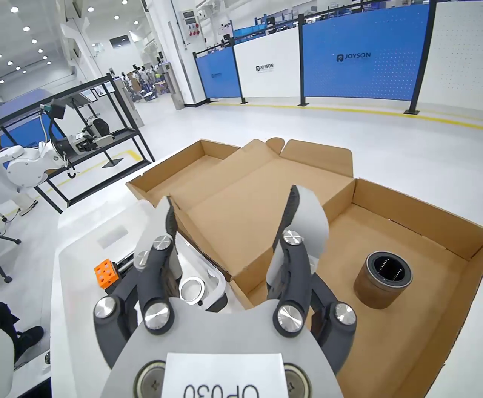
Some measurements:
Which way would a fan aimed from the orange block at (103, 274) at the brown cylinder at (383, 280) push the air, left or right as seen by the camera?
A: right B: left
A

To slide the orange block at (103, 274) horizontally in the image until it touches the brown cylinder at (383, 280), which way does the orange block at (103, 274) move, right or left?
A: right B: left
A

